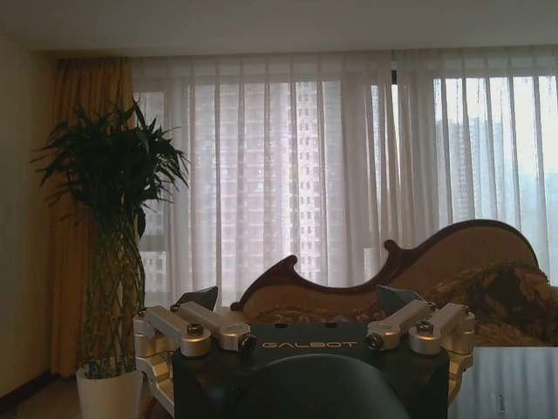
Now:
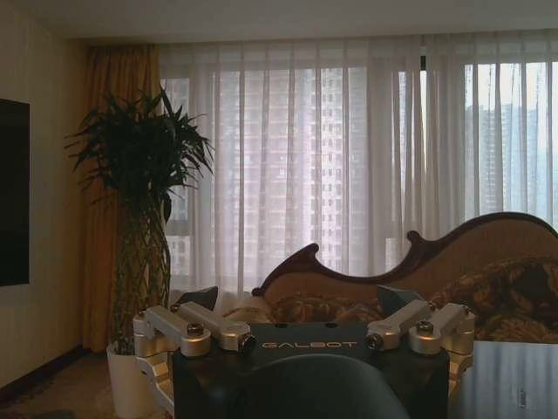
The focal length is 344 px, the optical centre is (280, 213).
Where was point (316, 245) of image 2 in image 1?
[294, 257]
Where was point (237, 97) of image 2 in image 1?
[213, 111]
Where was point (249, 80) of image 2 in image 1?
[225, 94]
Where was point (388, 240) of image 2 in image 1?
[366, 250]
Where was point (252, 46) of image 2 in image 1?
[227, 60]
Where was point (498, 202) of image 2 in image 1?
[469, 210]
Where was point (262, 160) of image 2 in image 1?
[240, 174]
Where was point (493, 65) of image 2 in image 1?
[459, 80]
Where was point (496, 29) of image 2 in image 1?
[461, 46]
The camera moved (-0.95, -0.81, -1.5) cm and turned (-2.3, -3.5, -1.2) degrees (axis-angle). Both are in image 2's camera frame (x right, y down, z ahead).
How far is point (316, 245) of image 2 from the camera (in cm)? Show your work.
In image 1: (294, 257)
Lens distortion: small
Without the rotation = (294, 257) rotated by (2.3, 3.5, 1.2) degrees = (314, 244)
Disparity in x = 314 − 316 = -2 px, too small to triangulate
Depth by eye ≈ 195.0 cm
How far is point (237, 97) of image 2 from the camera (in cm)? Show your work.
In image 1: (213, 111)
Lens distortion: small
Without the rotation = (213, 111) rotated by (2.3, 3.5, 1.2) degrees = (236, 96)
Disparity in x = 236 − 237 = -1 px, too small to triangulate
Depth by eye ≈ 258.4 cm
